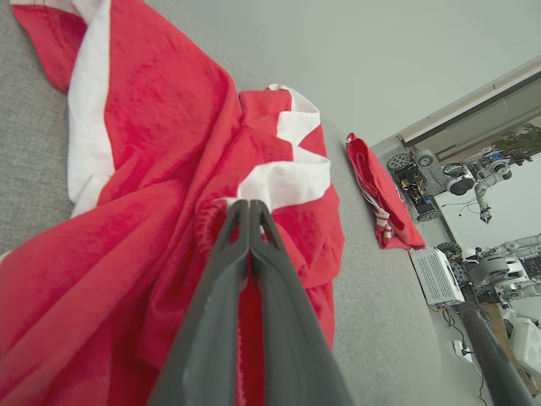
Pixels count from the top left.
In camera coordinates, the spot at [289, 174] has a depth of fourteen centimetres.
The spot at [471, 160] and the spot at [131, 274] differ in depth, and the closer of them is the spot at [131, 274].
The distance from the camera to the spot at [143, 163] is thirteen centimetres.
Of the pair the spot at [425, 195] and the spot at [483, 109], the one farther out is the spot at [483, 109].
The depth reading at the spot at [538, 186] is two hundred ninety-one centimetres.
